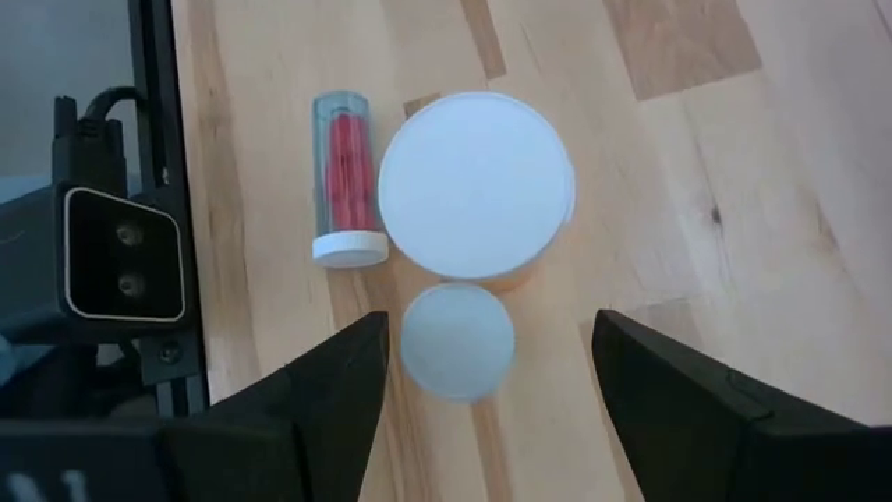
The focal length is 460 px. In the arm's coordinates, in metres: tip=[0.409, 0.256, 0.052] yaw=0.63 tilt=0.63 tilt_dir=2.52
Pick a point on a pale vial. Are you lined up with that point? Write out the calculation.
Pale vial: pixel (456, 342)
Going straight down, the gripper lands at: (496, 330)
Error right in the image ≈ -0.010 m
Error up in the image ≈ -0.003 m
Image right, in the arm's axes = (cos(yaw), sin(yaw)) = (cos(0.63), sin(0.63)) = (0.808, 0.589)
Image up, in the arm's axes = (-sin(yaw), cos(yaw)) = (-0.589, 0.808)
Move = error right × image right + error up × image up = -0.010 × (0.808, 0.589) + (-0.003) × (-0.589, 0.808) = (-0.006, -0.008) m
New position = tip + move = (0.409, 0.256) + (-0.006, -0.008) = (0.403, 0.248) m
Distance to move = √((-0.006)² + (-0.008)²) = 0.010 m
Lined up (within 0.02 m)? 0.010 < 0.02, so yes
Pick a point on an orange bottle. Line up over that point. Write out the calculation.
Orange bottle: pixel (477, 188)
Going straight down, the gripper lands at: (496, 330)
Error right in the image ≈ -0.002 m
Error up in the image ≈ 0.031 m
Image right, in the arm's axes = (cos(yaw), sin(yaw)) = (cos(0.63), sin(0.63)) = (0.808, 0.589)
Image up, in the arm's axes = (-sin(yaw), cos(yaw)) = (-0.589, 0.808)
Move = error right × image right + error up × image up = -0.002 × (0.808, 0.589) + 0.031 × (-0.589, 0.808) = (-0.020, 0.024) m
New position = tip + move = (0.409, 0.256) + (-0.020, 0.024) = (0.389, 0.280) m
Distance to move = √((-0.020)² + 0.024²) = 0.031 m
Already lined up (within 0.02 m)? 0.031 ≥ 0.02, so no
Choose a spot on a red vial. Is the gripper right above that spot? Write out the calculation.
Red vial: pixel (344, 173)
Going straight down, the gripper lands at: (496, 330)
Error right in the image ≈ -0.059 m
Error up in the image ≈ 0.059 m
Image right, in the arm's axes = (cos(yaw), sin(yaw)) = (cos(0.63), sin(0.63)) = (0.808, 0.589)
Image up, in the arm's axes = (-sin(yaw), cos(yaw)) = (-0.589, 0.808)
Move = error right × image right + error up × image up = -0.059 × (0.808, 0.589) + 0.059 × (-0.589, 0.808) = (-0.082, 0.013) m
New position = tip + move = (0.409, 0.256) + (-0.082, 0.013) = (0.327, 0.269) m
Distance to move = √((-0.082)² + 0.013²) = 0.083 m
Lined up (within 0.02 m)? 0.083 ≥ 0.02, so no
